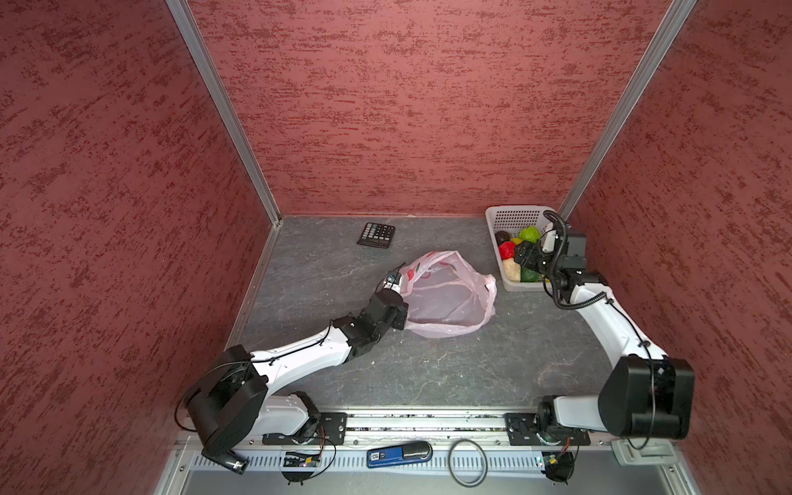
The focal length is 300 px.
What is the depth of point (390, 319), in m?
0.665
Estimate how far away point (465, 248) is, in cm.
114.5
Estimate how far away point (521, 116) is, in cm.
94.0
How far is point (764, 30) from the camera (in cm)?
57.0
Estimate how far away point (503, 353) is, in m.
0.884
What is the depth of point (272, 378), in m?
0.448
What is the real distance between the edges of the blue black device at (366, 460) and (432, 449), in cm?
15.5
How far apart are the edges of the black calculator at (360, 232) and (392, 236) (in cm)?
12.6
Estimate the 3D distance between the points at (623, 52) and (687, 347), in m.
0.781
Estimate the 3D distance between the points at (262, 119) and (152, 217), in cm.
45.6
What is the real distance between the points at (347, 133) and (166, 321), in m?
0.719
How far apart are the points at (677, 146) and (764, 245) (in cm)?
30.8
